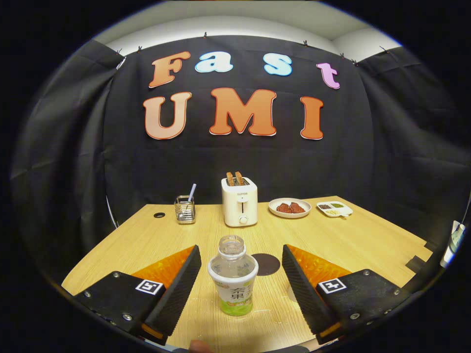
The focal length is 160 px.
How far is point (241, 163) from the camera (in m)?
0.777
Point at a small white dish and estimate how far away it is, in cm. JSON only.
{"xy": [333, 210], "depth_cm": 61.0}
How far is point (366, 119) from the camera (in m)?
0.829
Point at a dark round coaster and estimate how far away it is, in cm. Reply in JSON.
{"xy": [267, 264], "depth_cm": 34.5}
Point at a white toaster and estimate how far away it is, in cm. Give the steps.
Location: (239, 209)
Endpoints: (223, 202), (256, 200)
Size in pixels = sqrt((256 - 223)^2 + (202 - 200)^2) = 33 px
True size ≈ 10.7 cm
Distance = focal length * true size / size in pixels = 160 * 10.7 / 33 = 51.9 cm
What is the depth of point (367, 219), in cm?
50.0
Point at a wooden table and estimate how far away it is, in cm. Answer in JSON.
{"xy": [361, 239], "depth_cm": 38.1}
